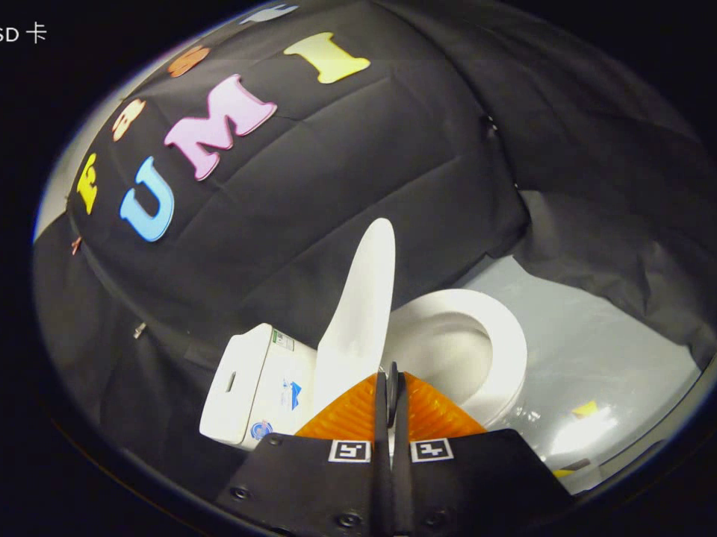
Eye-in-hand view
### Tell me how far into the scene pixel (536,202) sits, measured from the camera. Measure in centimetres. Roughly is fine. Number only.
73

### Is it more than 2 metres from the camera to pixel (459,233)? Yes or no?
no

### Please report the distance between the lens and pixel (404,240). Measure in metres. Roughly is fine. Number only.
0.92

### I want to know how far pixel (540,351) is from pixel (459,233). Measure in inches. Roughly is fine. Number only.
25

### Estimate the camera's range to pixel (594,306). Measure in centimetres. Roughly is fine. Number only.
48

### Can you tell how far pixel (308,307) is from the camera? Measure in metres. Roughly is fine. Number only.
1.06

